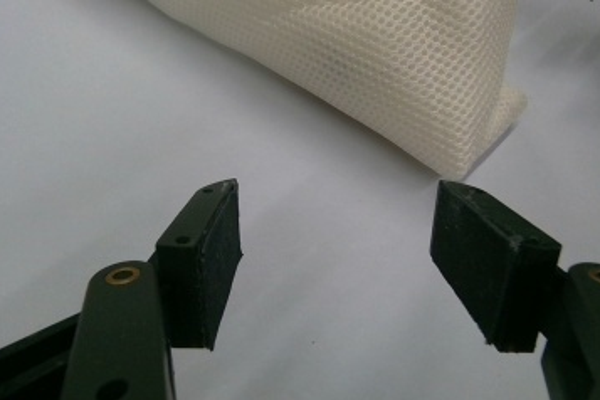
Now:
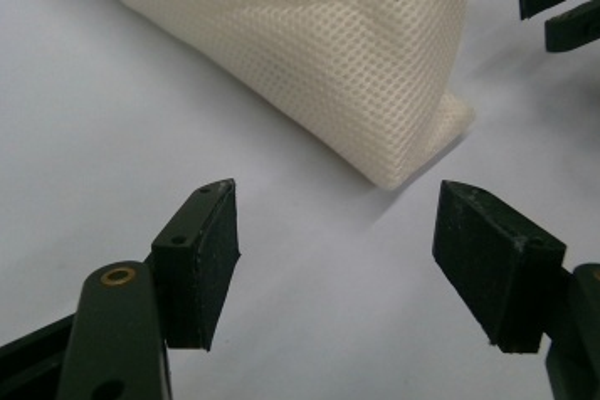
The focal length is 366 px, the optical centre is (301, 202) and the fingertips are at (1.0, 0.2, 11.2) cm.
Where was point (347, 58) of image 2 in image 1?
[412, 47]
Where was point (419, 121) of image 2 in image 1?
[485, 107]
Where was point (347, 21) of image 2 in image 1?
[409, 11]
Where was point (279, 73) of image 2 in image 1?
[340, 68]
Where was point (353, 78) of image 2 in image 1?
[419, 67]
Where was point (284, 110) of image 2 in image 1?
[343, 106]
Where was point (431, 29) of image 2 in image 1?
[493, 13]
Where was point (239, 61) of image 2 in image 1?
[296, 60]
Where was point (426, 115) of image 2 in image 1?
[490, 100]
